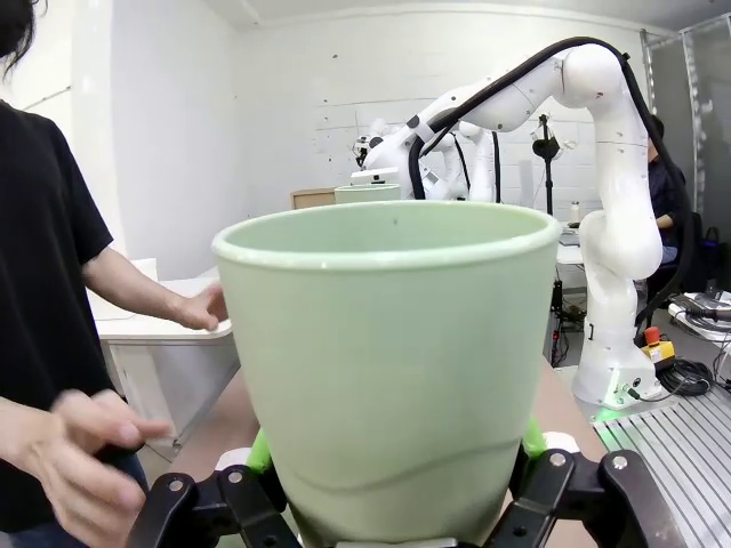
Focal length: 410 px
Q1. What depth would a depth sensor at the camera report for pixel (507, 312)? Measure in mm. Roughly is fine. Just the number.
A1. 71

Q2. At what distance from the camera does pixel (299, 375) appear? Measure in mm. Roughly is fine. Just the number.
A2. 74

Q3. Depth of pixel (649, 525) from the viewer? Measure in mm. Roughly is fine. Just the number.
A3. 64

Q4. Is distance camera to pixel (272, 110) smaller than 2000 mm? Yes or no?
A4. No.

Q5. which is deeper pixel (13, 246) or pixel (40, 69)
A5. pixel (40, 69)

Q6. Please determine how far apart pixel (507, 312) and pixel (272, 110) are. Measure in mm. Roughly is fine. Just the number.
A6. 3828

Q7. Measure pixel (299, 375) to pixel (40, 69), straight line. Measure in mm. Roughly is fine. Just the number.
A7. 4450

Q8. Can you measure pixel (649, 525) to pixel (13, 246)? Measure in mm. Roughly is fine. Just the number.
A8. 605

